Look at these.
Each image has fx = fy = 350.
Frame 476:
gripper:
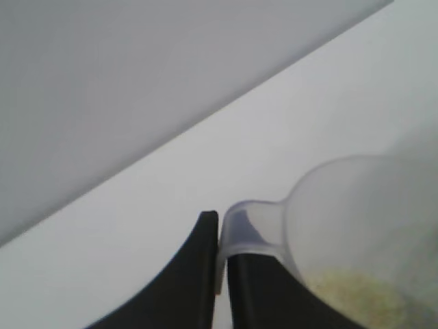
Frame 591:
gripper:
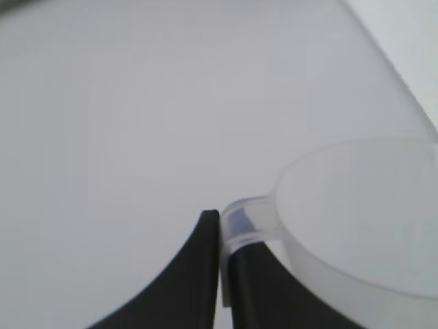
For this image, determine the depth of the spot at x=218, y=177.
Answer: around 0.508 m
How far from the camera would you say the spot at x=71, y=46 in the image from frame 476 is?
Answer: around 0.272 m
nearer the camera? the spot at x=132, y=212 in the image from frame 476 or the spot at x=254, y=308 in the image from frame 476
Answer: the spot at x=254, y=308 in the image from frame 476
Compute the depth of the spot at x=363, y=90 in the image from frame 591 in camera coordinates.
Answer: around 0.564 m
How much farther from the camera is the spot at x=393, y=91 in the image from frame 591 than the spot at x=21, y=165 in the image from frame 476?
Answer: 0.277 m
